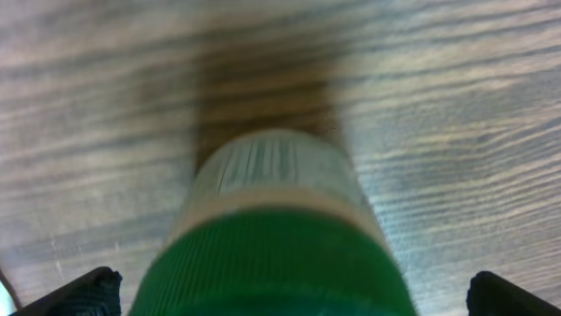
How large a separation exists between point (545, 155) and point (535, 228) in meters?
0.04

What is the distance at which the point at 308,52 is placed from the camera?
0.401 feet

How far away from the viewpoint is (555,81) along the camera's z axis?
0.413ft

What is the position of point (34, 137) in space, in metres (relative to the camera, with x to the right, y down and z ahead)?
(-0.090, -0.008, 0.133)

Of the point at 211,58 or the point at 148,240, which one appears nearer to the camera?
the point at 211,58

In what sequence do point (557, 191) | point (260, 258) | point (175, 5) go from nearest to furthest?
point (260, 258), point (175, 5), point (557, 191)

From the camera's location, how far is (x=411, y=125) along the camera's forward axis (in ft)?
0.43

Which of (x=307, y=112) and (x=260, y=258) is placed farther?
(x=307, y=112)

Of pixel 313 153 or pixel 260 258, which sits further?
pixel 313 153

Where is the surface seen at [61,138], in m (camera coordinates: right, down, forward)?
(-0.081, -0.007, 0.133)

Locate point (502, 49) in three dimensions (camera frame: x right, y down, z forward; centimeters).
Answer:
(8.1, -4.0, 12.2)

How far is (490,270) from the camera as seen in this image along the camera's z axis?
0.521ft

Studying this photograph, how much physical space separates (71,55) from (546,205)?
0.20 metres

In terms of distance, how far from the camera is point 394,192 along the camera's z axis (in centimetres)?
14.3

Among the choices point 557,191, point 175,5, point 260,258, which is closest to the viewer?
point 260,258

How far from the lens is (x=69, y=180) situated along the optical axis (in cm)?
14.0

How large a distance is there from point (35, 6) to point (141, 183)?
0.222 ft

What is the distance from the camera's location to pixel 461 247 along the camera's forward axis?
154 mm

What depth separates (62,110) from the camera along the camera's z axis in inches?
5.09

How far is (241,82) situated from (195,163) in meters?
0.04

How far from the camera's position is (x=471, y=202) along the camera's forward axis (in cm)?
14.5

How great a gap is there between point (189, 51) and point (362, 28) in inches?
2.37

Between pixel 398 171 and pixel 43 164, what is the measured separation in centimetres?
13.8
